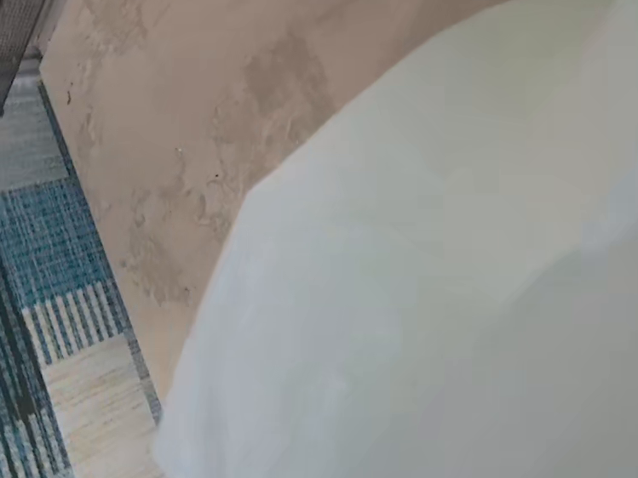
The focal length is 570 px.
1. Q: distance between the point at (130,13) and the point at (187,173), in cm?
15.5 centimeters
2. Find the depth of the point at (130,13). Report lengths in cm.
51.4 centimeters
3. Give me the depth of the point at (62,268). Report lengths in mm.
703 millimeters
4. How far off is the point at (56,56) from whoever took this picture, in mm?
647 millimeters
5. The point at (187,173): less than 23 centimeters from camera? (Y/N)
N
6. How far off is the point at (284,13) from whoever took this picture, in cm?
38.4 centimeters
